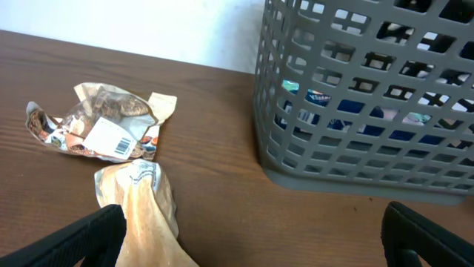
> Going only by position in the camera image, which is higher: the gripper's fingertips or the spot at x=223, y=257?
The gripper's fingertips.
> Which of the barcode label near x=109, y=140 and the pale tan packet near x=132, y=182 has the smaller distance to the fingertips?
The pale tan packet.
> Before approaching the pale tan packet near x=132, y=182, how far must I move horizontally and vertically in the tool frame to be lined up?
Left by 97 mm, then down by 64 mm.
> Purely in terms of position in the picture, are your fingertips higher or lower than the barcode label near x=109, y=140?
Lower.
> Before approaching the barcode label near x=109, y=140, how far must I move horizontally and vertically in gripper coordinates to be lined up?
Left by 147 mm, then down by 54 mm.
